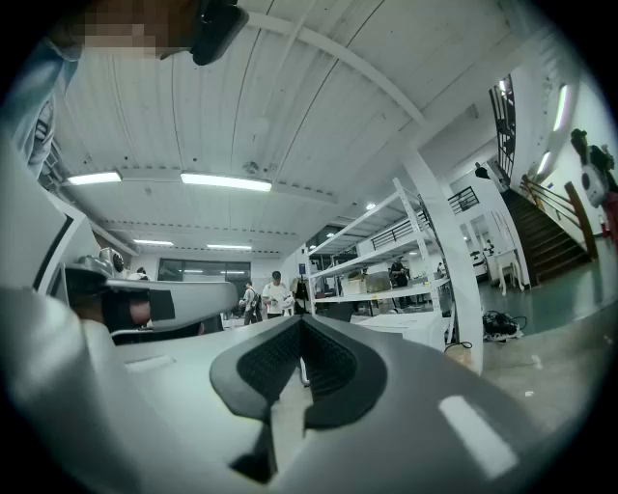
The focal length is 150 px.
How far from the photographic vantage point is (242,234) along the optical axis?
375.8 cm

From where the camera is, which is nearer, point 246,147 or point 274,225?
point 246,147

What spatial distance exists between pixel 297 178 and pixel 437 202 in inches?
75.53

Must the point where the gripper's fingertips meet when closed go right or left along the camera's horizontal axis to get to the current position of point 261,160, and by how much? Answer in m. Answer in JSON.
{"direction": "left", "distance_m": 0.612}

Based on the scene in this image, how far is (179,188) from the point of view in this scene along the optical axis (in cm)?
191.7

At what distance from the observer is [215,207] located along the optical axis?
260.5cm

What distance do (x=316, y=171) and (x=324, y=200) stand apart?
598 millimetres

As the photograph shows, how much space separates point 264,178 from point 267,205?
75.6cm

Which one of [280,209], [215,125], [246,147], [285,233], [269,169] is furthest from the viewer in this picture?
[285,233]

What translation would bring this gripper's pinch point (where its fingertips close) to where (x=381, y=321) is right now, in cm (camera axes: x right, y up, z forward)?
(44.2, -39.2, 62.6)

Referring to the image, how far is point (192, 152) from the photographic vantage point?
1.42 metres

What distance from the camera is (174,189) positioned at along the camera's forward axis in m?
1.90

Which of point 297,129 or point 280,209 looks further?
point 280,209

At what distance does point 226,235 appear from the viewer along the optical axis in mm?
3635

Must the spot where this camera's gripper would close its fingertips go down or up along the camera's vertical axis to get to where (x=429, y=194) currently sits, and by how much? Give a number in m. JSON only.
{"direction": "up", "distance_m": 0.579}

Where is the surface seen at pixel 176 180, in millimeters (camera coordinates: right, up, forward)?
(-2047, 1008, 1728)

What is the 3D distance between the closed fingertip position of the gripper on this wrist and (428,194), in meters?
1.79

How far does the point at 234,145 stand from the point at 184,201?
163.0 cm

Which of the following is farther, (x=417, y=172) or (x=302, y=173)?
(x=302, y=173)

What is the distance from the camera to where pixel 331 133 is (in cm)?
152.9

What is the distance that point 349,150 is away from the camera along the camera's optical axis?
69.86 inches

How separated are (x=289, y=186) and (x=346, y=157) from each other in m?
1.01

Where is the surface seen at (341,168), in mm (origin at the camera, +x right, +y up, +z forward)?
(542, 1196, 2092)

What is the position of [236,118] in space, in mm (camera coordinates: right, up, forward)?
(-756, 1364, 1181)

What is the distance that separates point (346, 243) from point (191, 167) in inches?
103.46

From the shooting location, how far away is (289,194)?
2282 millimetres

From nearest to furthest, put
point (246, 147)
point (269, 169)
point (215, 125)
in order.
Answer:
point (215, 125) < point (246, 147) < point (269, 169)
